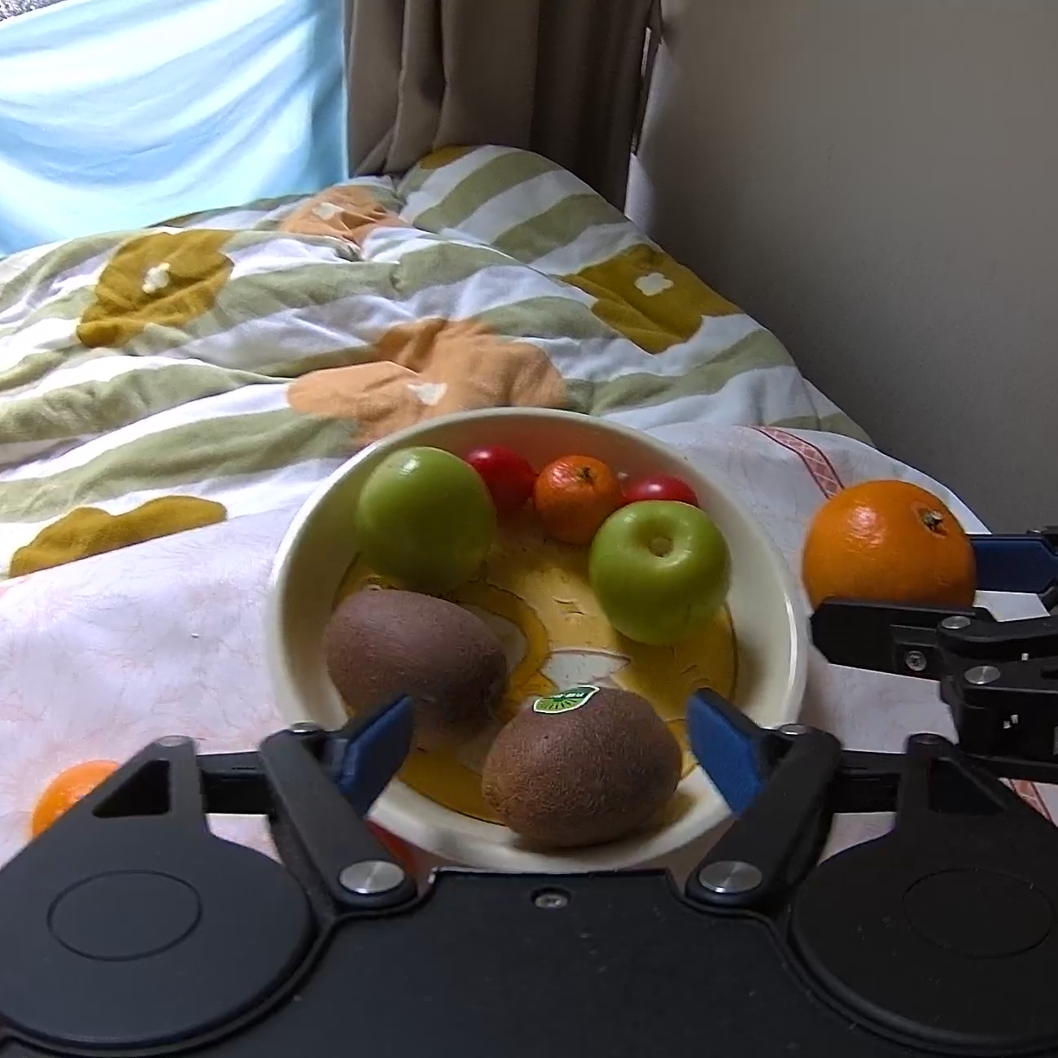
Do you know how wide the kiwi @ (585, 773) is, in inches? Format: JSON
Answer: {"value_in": 2.2}
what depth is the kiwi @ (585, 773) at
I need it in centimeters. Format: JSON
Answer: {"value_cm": 15.3}
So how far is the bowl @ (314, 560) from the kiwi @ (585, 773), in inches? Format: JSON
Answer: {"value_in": 5.2}
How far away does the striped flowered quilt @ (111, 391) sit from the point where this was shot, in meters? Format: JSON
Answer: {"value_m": 0.540}
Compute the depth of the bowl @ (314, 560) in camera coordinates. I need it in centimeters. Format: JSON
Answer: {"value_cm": 22.1}
